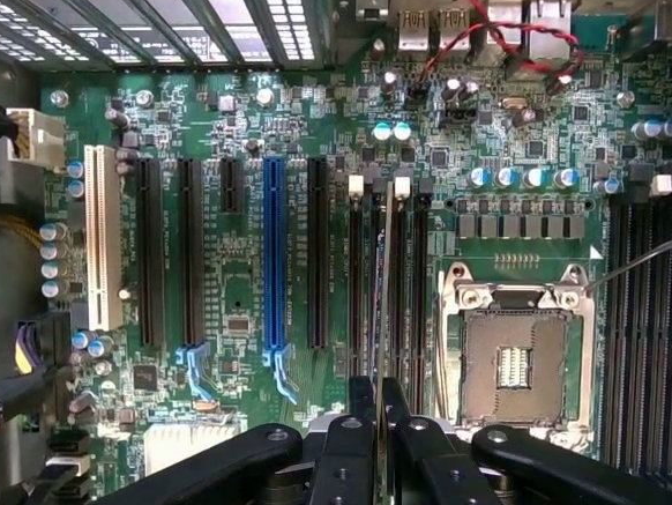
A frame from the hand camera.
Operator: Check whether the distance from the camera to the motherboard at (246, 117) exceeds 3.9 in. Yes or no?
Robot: Yes
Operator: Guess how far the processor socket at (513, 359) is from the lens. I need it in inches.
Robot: Roughly 8.6 in
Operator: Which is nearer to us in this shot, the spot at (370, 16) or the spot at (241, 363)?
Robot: The spot at (370, 16)
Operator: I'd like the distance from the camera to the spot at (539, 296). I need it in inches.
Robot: Roughly 8.6 in
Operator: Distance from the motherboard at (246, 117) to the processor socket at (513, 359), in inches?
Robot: Roughly 6.9 in
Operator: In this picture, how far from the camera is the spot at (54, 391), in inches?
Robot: Roughly 8.3 in
